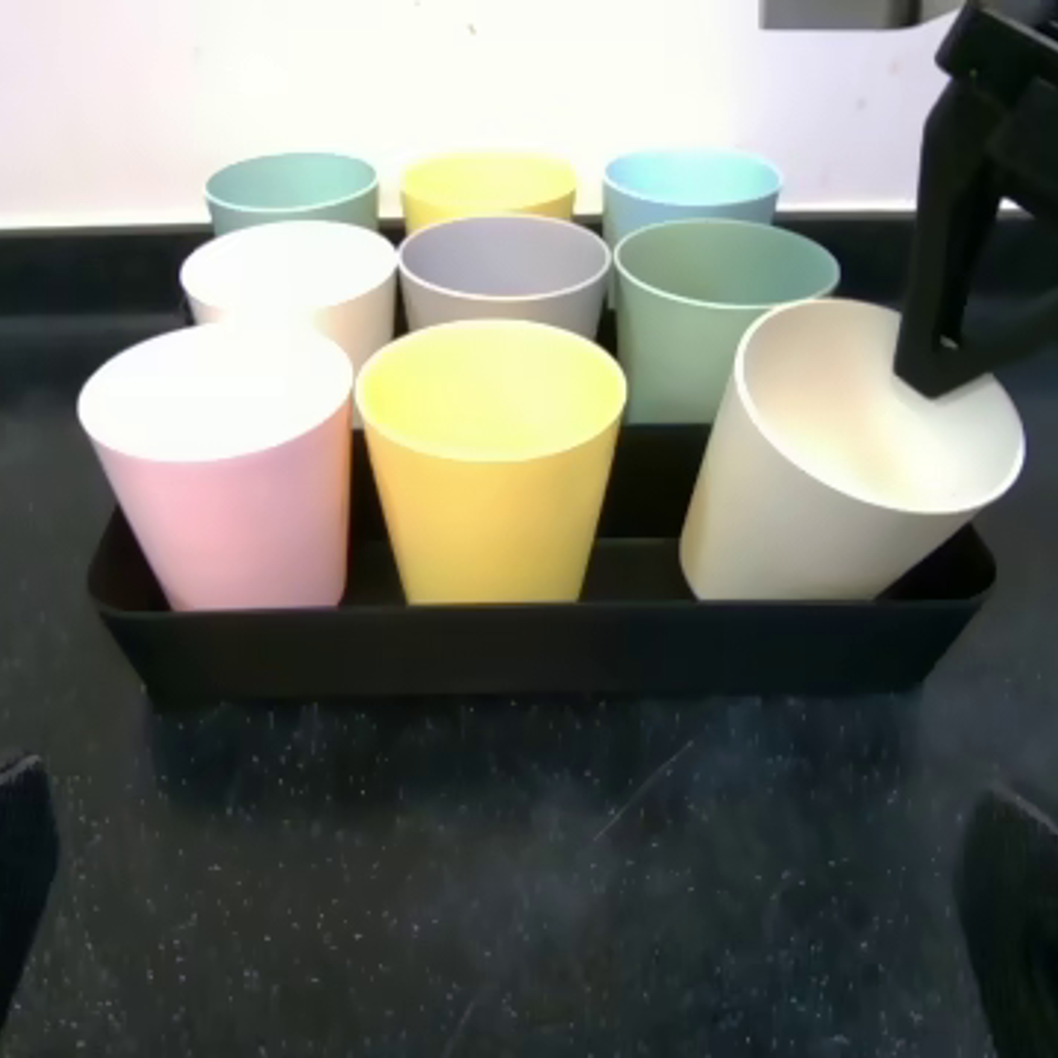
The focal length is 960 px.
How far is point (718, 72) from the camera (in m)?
0.44
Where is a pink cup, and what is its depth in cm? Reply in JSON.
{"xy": [213, 407], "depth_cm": 28.9}
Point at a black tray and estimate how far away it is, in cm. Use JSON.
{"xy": [636, 642], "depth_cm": 27.5}
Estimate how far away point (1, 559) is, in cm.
35.5
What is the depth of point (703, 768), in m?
0.28
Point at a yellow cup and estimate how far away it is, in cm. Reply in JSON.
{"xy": [492, 395], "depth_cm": 29.8}
